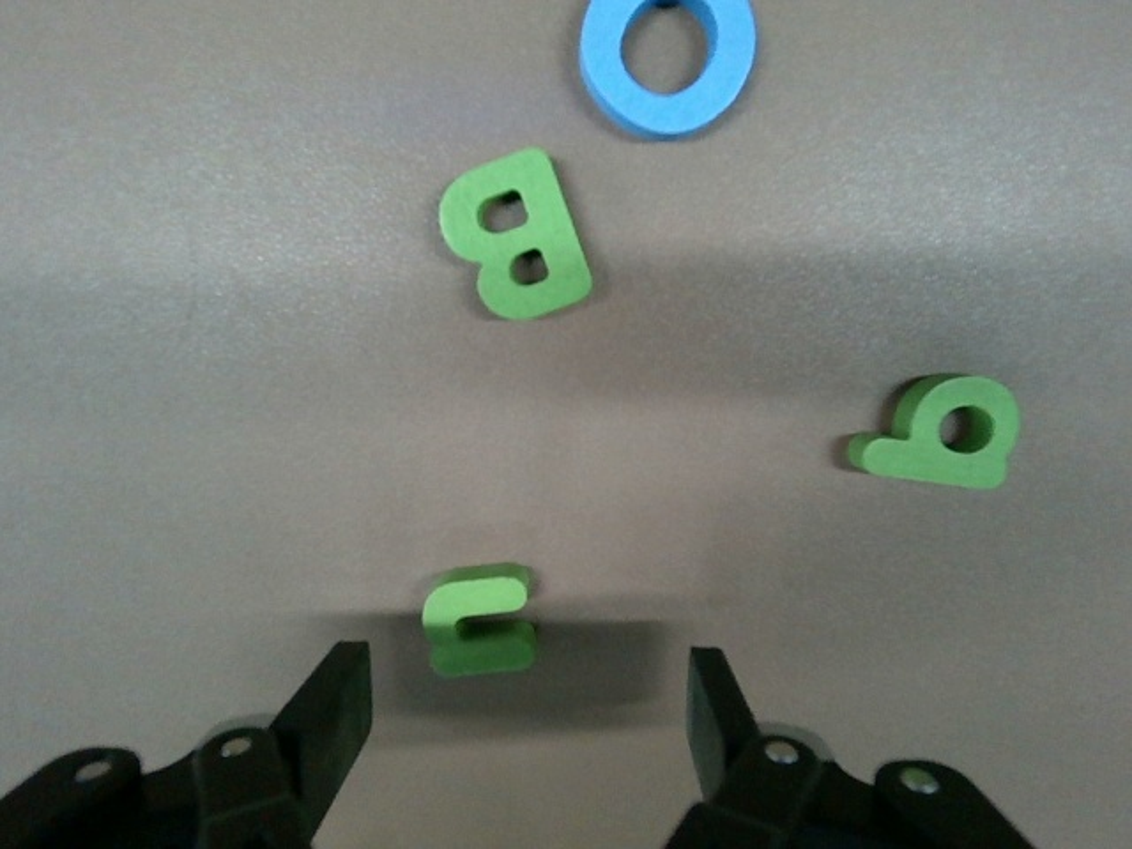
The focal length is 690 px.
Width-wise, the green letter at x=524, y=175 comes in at 0.023 meters.
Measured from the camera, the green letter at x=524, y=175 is 0.134 meters away.
